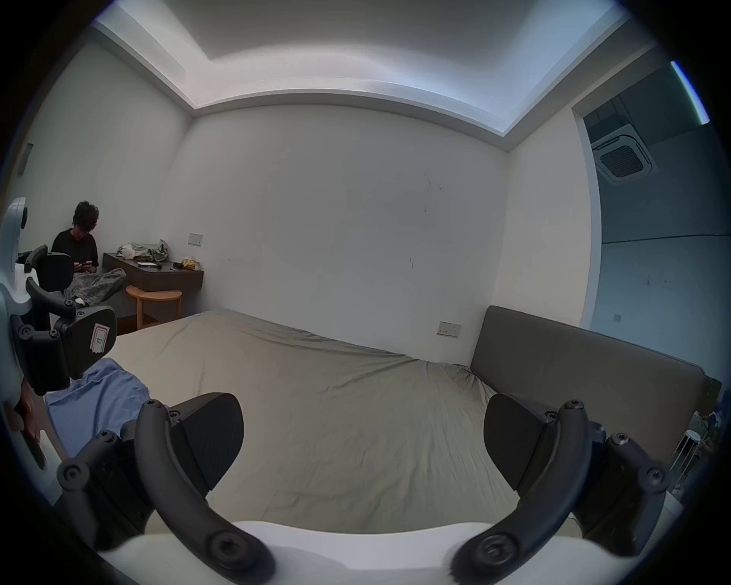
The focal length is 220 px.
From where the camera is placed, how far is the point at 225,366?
0.762m

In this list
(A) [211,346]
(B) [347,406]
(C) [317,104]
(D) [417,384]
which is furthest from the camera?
(C) [317,104]

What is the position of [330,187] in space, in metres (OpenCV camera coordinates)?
(-0.251, -0.755, 1.421)

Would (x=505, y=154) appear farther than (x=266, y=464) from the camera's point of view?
Yes

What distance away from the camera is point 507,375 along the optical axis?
0.998 meters

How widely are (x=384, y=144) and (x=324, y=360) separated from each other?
155.2 centimetres

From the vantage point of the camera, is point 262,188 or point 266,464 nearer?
point 266,464

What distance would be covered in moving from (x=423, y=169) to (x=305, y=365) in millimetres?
1519

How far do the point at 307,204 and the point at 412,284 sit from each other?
93.9 centimetres

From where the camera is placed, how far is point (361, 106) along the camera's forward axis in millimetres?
1341

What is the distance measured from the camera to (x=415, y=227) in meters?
1.435

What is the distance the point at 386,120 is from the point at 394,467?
206.9 centimetres

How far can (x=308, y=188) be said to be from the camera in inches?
56.02

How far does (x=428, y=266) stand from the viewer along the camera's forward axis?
1.454 m

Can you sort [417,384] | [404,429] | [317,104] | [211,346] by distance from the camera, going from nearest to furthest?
[404,429], [211,346], [417,384], [317,104]

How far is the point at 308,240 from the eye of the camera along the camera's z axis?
4.766 feet

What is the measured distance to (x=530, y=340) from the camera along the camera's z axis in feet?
2.939

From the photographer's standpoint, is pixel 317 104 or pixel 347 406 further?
pixel 317 104

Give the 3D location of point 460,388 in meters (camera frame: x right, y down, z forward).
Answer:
(0.545, 0.548, 1.089)

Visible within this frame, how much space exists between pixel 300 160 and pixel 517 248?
170.7 cm

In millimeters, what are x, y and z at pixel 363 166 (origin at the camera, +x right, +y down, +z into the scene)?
(-14, -923, 1404)

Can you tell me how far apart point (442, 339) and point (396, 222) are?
2.947 ft

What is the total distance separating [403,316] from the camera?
4.864 feet
